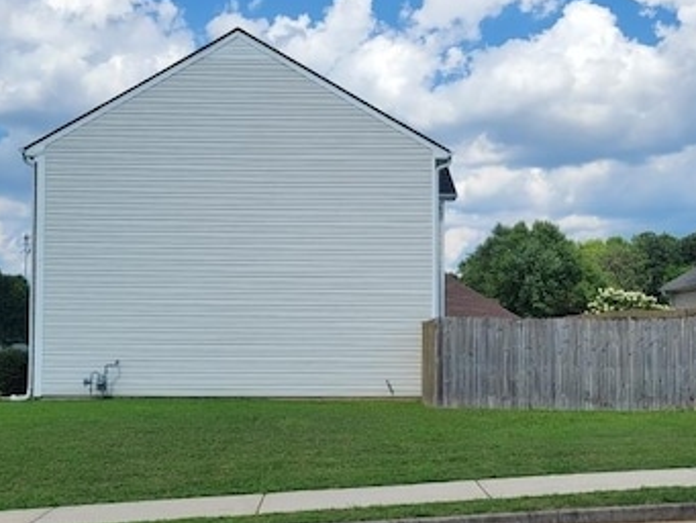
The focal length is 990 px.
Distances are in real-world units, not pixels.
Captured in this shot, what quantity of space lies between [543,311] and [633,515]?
177ft

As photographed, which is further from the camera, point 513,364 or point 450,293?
point 450,293

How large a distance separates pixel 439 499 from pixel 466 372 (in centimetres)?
979

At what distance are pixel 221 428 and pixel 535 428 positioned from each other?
16.0 feet

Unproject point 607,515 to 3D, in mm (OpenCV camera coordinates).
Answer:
(2304, 2264, 8833)

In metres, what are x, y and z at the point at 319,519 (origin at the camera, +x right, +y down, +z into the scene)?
(-0.25, 2.28, 8.69)

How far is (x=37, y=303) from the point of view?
73.2 feet

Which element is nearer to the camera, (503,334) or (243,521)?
(243,521)

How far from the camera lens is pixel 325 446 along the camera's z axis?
13268mm

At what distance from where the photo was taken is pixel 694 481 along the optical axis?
1005 cm

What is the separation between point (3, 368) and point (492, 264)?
4944 cm

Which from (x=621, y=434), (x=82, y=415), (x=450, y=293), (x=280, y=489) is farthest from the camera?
(x=450, y=293)

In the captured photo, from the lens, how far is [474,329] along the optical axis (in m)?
19.1

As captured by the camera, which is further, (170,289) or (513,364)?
(170,289)

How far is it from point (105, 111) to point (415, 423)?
11.2 m

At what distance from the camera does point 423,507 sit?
9097 mm

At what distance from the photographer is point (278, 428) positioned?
15353 mm

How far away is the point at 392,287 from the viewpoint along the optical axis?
22.3m

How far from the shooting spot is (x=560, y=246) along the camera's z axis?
66.6 meters

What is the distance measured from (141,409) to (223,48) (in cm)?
889

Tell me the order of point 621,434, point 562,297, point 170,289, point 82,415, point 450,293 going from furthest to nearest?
point 562,297 → point 450,293 → point 170,289 → point 82,415 → point 621,434

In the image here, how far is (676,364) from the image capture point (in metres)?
18.2

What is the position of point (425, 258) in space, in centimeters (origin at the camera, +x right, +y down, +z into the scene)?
(173, -6, 2229)
